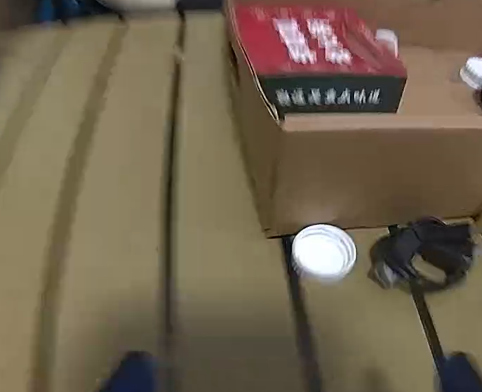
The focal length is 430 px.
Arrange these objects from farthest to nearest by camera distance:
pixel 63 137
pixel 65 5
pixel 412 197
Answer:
pixel 65 5, pixel 63 137, pixel 412 197

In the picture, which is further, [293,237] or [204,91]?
[204,91]

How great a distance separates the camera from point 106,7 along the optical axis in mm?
437

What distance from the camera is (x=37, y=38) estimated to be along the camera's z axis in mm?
362

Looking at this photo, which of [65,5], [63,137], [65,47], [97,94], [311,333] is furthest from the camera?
[65,5]

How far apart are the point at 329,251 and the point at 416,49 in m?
0.256

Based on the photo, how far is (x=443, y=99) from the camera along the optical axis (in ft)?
0.988

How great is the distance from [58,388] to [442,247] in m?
0.186

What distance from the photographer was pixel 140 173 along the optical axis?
0.239 meters

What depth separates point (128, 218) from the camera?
0.710 ft

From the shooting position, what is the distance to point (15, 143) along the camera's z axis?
25.8 centimetres

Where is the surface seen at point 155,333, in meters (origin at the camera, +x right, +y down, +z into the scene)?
(-0.037, 0.057, 0.174)

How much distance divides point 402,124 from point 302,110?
101 mm

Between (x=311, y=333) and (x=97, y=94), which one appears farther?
(x=97, y=94)

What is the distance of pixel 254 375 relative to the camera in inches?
6.37

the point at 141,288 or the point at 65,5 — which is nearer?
the point at 141,288

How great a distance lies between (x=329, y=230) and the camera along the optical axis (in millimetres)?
199

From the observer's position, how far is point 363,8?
32.6cm

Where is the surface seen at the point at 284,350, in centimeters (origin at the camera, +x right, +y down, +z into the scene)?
(1.7, 6.3, 17.0)

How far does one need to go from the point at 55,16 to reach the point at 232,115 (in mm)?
308

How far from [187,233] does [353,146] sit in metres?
0.091

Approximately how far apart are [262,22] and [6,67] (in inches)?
8.74

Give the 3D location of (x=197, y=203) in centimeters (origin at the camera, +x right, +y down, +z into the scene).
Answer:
(-2.2, 0.4, 22.3)
